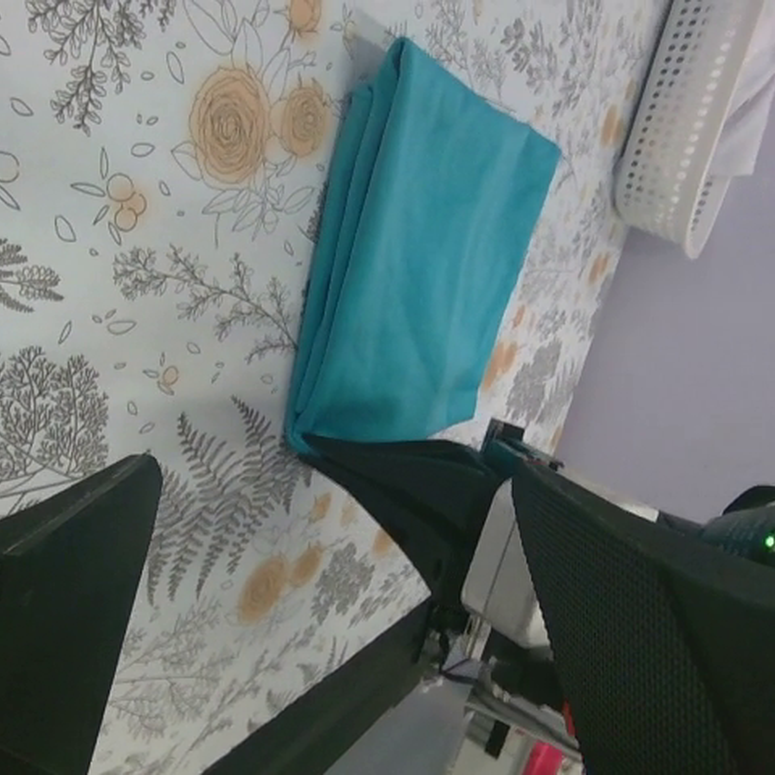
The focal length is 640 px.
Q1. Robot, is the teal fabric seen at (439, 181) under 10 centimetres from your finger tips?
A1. Nope

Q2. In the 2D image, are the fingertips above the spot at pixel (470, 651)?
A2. Yep

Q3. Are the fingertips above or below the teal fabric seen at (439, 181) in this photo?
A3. Below

